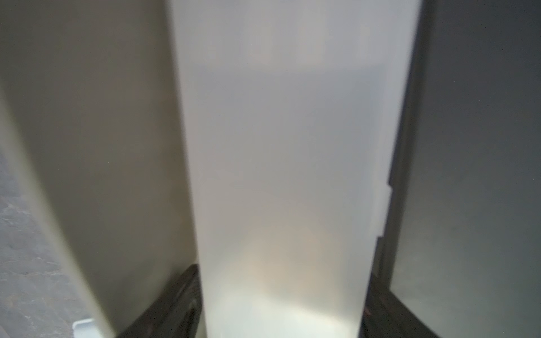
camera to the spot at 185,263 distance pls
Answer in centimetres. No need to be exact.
10 centimetres
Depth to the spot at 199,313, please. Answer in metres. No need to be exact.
0.09 metres
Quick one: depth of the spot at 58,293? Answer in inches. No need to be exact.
7 inches
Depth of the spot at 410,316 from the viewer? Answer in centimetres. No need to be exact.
6 centimetres
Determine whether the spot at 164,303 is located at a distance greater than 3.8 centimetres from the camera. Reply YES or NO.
YES
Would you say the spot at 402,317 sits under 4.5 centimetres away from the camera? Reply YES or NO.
NO
